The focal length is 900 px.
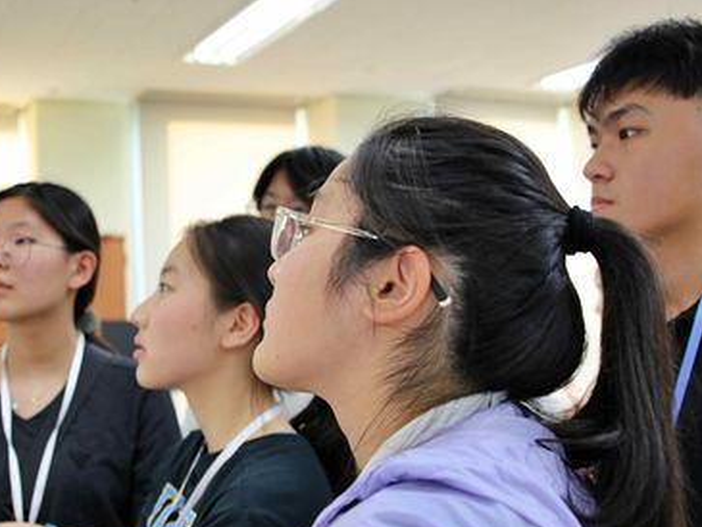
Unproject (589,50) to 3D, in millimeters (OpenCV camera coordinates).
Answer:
(1593, -1436, 6458)

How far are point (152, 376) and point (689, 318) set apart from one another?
2.60 feet

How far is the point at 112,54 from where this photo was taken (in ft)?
18.7

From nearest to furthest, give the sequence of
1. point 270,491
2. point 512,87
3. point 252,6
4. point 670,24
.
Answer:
point 270,491
point 670,24
point 252,6
point 512,87

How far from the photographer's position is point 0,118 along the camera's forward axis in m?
6.92

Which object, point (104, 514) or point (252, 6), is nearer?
point (104, 514)

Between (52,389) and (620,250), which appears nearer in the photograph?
(620,250)

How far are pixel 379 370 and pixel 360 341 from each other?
4 cm

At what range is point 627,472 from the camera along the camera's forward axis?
2.79ft

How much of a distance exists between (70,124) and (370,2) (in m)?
2.79

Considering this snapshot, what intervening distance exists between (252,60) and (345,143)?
1.37 m

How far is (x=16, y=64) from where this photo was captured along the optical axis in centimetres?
571

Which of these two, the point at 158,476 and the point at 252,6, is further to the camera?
the point at 252,6

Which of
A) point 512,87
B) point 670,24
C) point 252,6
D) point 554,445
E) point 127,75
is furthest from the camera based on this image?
point 512,87

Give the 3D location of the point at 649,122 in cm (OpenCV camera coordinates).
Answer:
(43, -21, 140)

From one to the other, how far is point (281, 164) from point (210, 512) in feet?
3.95

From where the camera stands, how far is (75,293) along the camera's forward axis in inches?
72.8

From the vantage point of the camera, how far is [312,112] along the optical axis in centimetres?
763

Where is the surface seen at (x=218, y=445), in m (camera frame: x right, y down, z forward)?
(-0.20, 0.27, 1.32)

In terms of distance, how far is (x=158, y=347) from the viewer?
1.36m

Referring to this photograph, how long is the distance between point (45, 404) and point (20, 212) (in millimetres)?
413

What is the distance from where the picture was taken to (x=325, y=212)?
3.17ft

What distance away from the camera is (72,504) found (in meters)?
1.55
